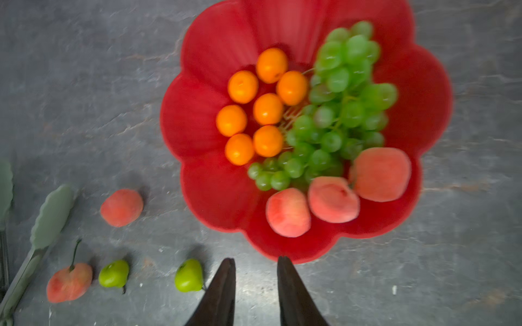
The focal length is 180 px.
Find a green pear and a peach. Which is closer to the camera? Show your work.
Green pear: at (189, 274), depth ≈ 20.6 cm
Peach: at (289, 218), depth ≈ 15.8 cm
Depths: 15.8 < 20.6
Closer to the camera: peach
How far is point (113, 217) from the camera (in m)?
0.215
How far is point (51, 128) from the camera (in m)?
0.286
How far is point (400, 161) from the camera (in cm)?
14.0
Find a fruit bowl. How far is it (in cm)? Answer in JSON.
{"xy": [240, 27], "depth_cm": 19.7}
